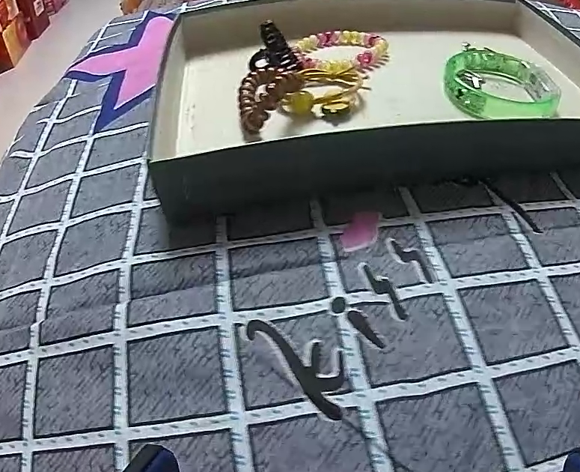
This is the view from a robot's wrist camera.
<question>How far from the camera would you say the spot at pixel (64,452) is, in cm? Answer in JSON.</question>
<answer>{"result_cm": 14.0}</answer>
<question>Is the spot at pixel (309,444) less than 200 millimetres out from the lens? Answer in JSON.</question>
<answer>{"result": true}</answer>
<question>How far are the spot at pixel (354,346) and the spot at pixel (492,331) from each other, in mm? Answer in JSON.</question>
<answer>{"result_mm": 53}</answer>
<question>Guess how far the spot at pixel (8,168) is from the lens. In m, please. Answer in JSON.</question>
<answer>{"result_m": 0.268}</answer>
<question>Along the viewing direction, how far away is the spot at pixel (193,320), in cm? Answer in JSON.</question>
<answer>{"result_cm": 17.2}</answer>
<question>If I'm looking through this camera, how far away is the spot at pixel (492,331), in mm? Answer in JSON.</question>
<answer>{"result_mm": 157}</answer>
